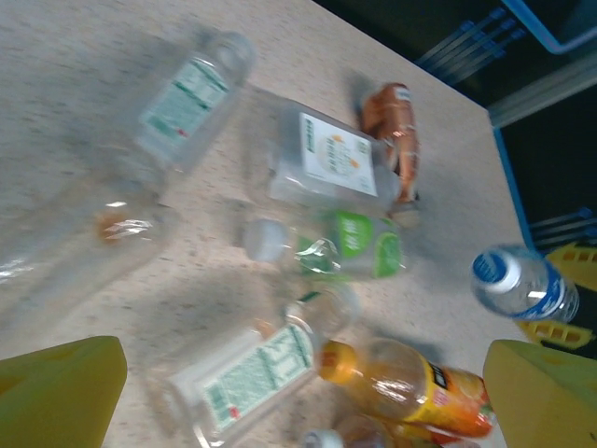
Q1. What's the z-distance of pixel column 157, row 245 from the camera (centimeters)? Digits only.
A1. 25.5

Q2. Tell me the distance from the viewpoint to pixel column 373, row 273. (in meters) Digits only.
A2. 0.317

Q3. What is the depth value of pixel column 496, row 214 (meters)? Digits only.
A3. 0.632

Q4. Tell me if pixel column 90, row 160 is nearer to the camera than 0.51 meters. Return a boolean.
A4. True

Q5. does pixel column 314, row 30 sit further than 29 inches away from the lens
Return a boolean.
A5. False

